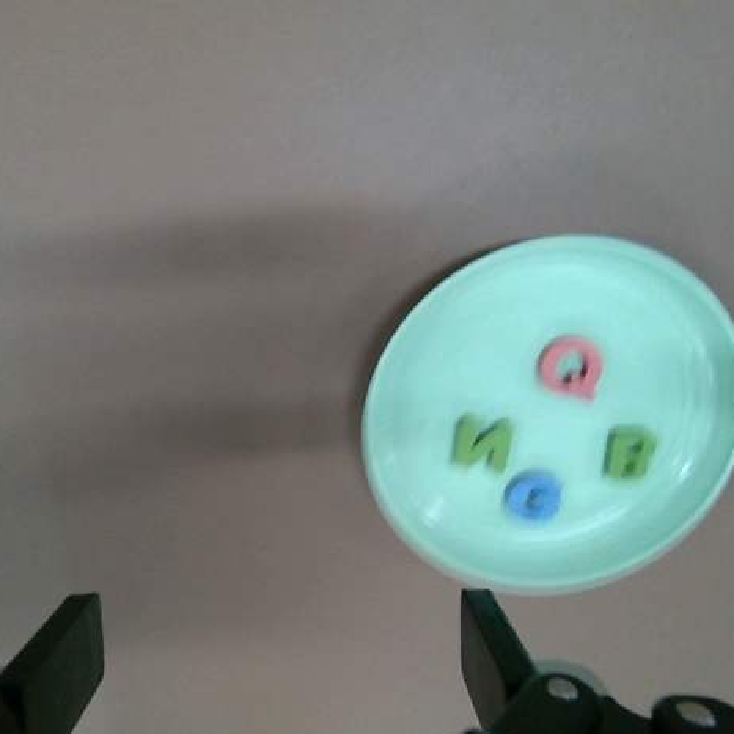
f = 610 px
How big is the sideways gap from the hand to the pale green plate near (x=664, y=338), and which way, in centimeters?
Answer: 19.7 cm right
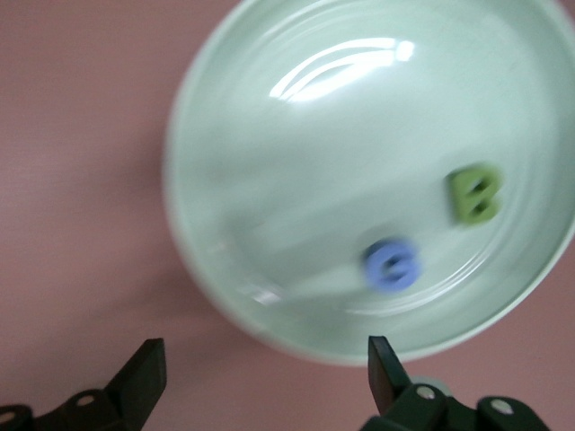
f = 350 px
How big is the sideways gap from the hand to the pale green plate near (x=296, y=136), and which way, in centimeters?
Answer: 1.5 cm right
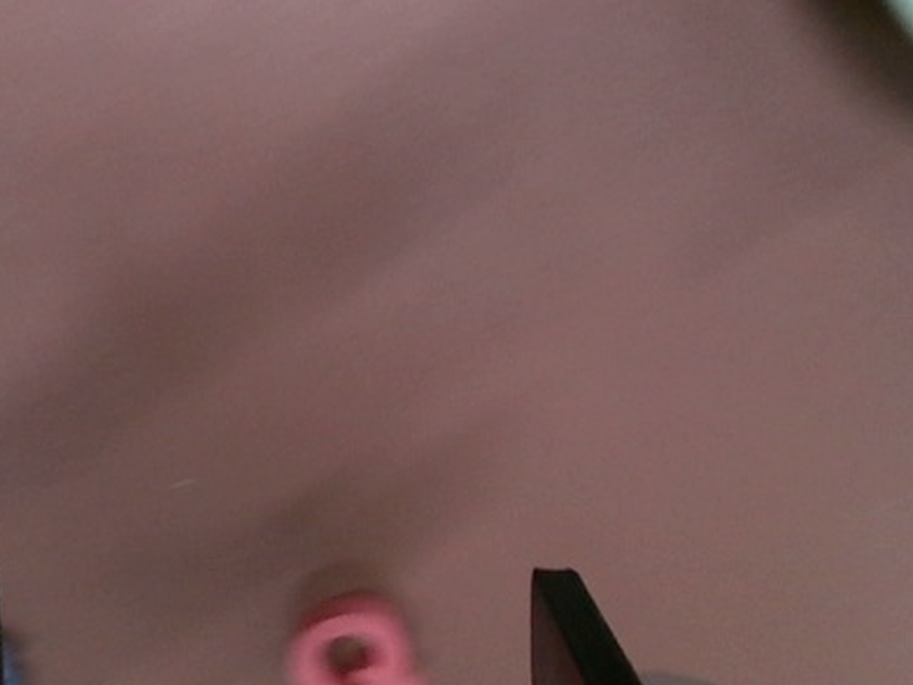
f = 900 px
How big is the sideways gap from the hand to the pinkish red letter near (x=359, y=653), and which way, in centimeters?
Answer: 2.2 cm right
